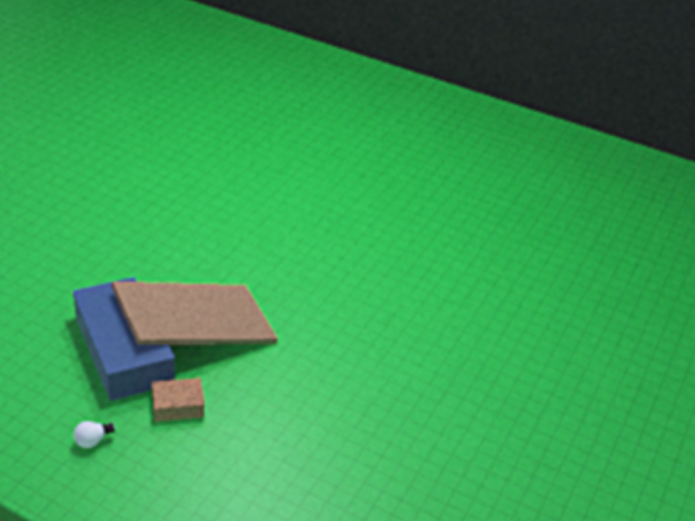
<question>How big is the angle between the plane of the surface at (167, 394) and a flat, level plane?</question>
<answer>0 degrees</answer>
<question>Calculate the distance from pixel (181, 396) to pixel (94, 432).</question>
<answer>99 millimetres</answer>
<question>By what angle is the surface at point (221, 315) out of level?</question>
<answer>18 degrees</answer>
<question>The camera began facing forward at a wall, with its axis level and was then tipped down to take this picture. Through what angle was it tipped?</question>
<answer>38 degrees</answer>
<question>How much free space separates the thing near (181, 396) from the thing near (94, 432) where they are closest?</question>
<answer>44 millimetres</answer>
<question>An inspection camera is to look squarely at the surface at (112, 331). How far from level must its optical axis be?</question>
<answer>90 degrees</answer>
